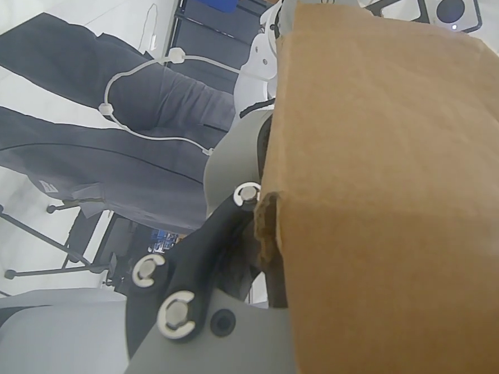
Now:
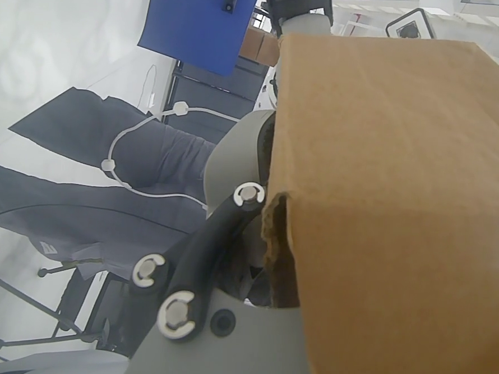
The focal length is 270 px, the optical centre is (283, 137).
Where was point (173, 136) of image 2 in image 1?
[172, 79]
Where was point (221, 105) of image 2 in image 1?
[225, 51]
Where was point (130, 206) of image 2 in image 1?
[129, 148]
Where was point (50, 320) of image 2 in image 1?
[60, 253]
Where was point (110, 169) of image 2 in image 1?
[109, 113]
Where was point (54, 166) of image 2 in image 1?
[54, 107]
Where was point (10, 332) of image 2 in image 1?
[21, 263]
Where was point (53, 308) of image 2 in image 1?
[62, 242]
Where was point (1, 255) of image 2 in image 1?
[8, 192]
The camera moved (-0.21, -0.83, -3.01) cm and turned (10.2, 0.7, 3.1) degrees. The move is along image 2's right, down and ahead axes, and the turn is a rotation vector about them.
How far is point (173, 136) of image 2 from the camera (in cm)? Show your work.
Same point in image 1: (172, 79)
Lens distortion: small
With the camera's turn undone = (172, 79) rotated by (-10.2, -0.7, -3.1) degrees = (169, 134)
Disparity in x = 169 - 173 = -4 px, too small to triangulate
Depth ~ 82.5 cm
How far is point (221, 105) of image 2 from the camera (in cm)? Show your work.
Same point in image 1: (225, 51)
Lens distortion: small
With the camera's turn undone = (225, 51) rotated by (-10.2, -0.7, -3.1) degrees = (221, 105)
Disparity in x = 221 - 221 = 0 px, too small to triangulate
Depth ~ 383.3 cm
